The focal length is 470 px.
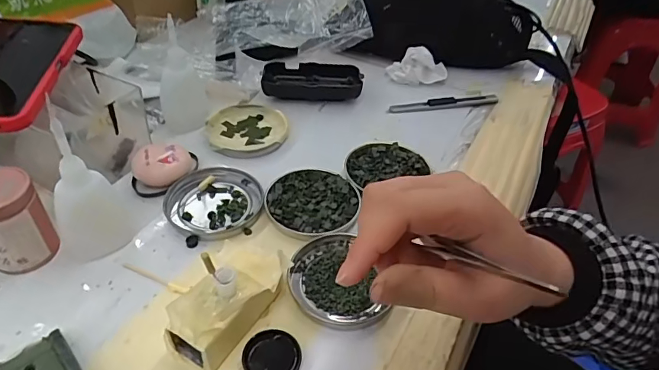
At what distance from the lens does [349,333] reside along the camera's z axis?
1.031 ft

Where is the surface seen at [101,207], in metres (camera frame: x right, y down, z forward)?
(-0.163, 0.016, 0.336)

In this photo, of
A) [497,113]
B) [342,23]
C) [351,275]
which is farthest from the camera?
[342,23]

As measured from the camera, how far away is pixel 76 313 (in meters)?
0.31

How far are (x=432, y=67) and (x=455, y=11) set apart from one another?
4.27 inches

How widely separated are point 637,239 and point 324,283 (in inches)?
9.20

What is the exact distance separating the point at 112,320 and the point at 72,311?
2.8 centimetres

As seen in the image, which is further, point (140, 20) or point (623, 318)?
point (140, 20)

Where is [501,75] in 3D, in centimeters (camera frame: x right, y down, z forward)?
(22.2, -14.1, 60.6)

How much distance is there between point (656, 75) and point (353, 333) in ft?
6.74

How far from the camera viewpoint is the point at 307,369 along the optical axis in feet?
0.97

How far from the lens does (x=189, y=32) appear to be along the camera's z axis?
61.5cm

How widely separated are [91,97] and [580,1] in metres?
0.78

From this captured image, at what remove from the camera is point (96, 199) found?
33.1 cm

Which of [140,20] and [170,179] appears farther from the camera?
[140,20]

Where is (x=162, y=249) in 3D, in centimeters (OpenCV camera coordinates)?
(-12.7, 5.0, 35.9)

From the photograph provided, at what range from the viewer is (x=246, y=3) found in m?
0.59

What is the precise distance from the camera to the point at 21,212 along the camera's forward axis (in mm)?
311

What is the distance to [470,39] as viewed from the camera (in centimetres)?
68.8

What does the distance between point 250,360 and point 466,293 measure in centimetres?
14.8

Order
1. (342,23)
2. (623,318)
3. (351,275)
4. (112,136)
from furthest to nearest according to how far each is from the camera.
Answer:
1. (342,23)
2. (112,136)
3. (623,318)
4. (351,275)

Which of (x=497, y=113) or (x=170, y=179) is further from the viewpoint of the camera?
(x=497, y=113)

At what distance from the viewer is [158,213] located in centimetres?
38.7
